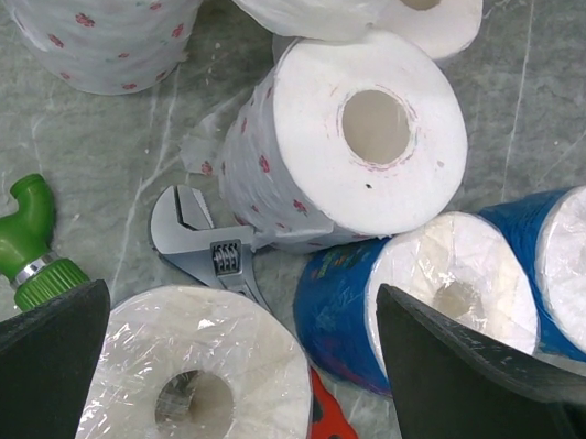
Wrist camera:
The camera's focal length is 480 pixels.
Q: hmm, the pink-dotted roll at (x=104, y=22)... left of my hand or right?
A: That's left.
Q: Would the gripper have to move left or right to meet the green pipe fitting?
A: From what I can see, left.
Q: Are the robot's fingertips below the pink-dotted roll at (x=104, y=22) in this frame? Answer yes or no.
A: Yes.
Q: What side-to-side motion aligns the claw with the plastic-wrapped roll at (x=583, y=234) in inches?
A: Estimate: 7.9 in to the right.
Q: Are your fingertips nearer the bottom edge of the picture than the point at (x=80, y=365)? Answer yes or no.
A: No.
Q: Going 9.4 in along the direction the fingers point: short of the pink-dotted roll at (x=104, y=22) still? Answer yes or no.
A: No.
